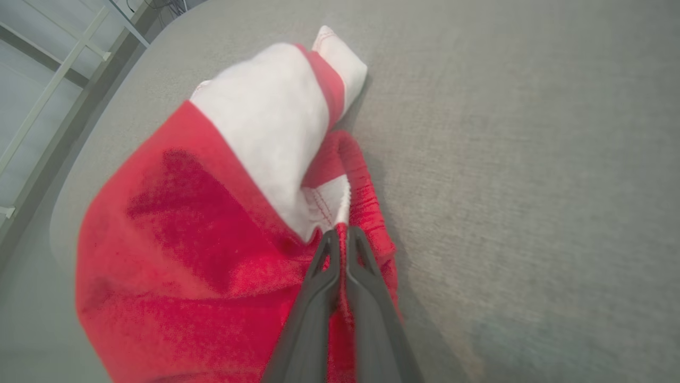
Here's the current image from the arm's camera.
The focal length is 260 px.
farther from camera: the spot at (554,24) or the spot at (570,228)?
[A] the spot at (554,24)
[B] the spot at (570,228)
A
Distance of the spot at (594,114) from the lens?
[A] 19 mm
[B] 58 mm
[C] 34 mm
[D] 100 mm
D
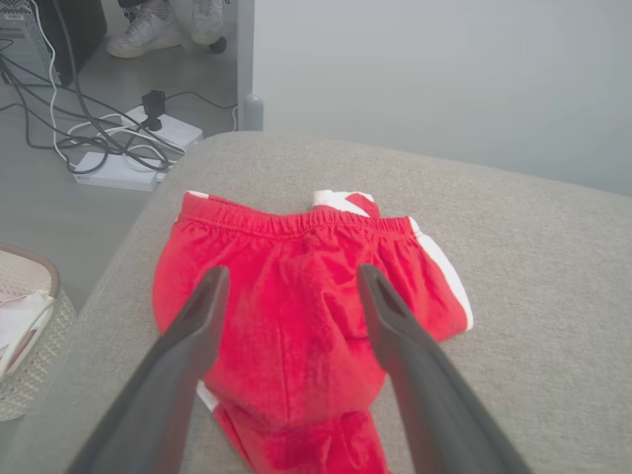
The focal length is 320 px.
farther from camera: the spot at (299,346) or the spot at (36,335)?
[A] the spot at (36,335)
[B] the spot at (299,346)
A
Distance of the spot at (566,386) from the lens?
[A] 74 mm
[B] 338 mm
[C] 204 mm
[D] 123 mm
C
